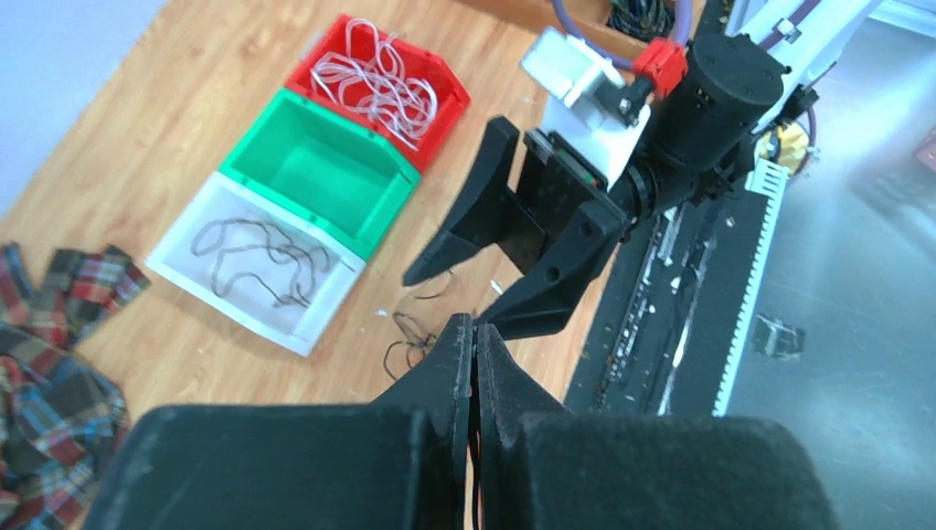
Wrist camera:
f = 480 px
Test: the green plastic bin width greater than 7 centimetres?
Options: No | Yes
Yes

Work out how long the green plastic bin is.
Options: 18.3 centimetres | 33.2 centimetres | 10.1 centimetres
18.3 centimetres

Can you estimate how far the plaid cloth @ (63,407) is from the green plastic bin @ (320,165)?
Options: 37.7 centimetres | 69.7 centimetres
37.7 centimetres

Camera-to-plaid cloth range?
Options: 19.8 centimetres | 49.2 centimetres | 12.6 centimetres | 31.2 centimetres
49.2 centimetres

